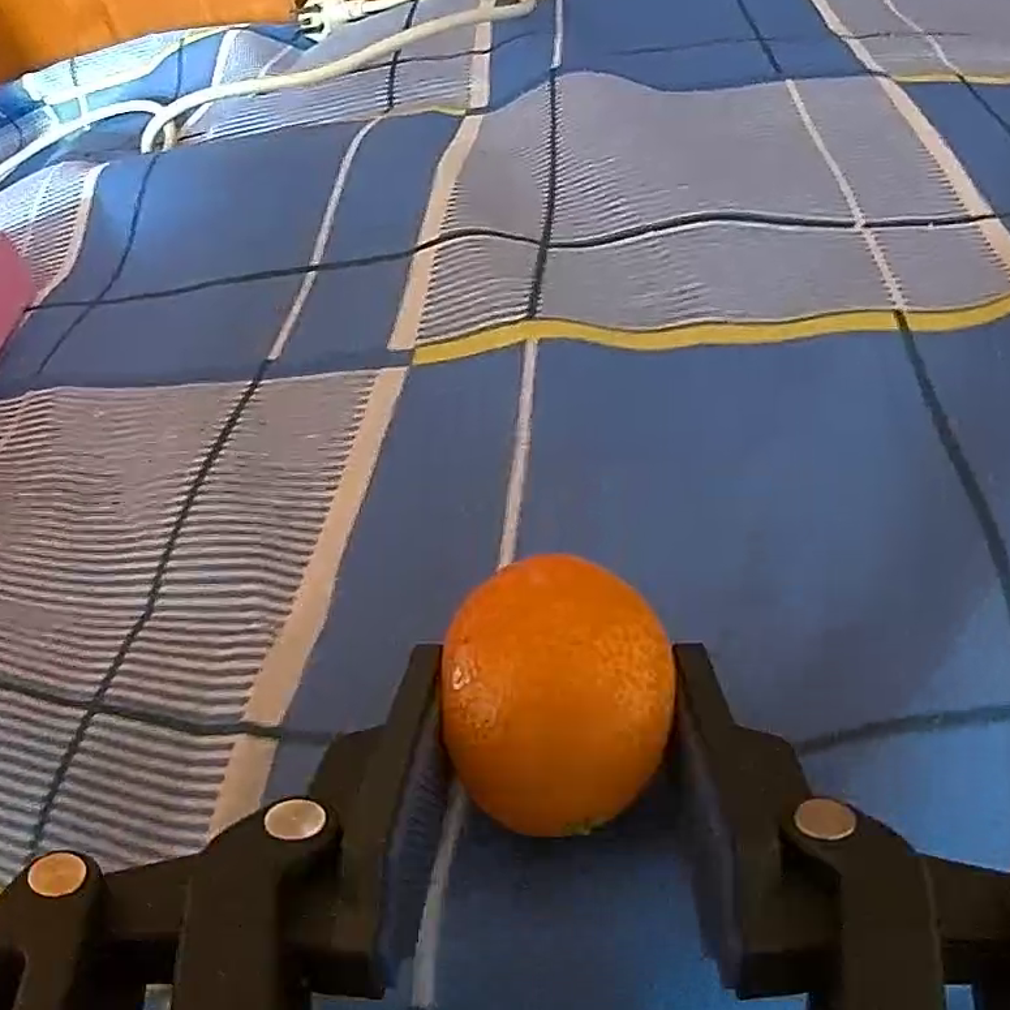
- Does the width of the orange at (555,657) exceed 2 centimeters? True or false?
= true
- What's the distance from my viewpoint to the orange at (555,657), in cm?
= 9.8
